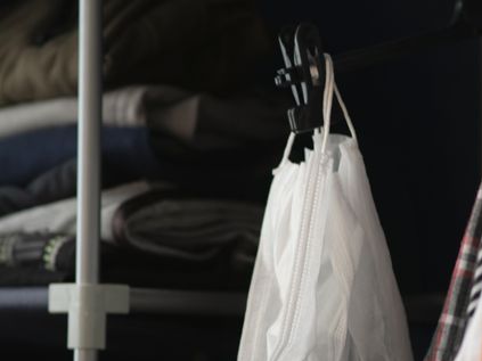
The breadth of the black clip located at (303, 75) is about 3.6 cm.
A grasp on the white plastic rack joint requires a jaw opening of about 5.9 cm.
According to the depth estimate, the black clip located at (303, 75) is 114.8 cm from the camera.
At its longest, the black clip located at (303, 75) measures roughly 7.6 cm.
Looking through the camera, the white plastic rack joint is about 119.7 cm away.
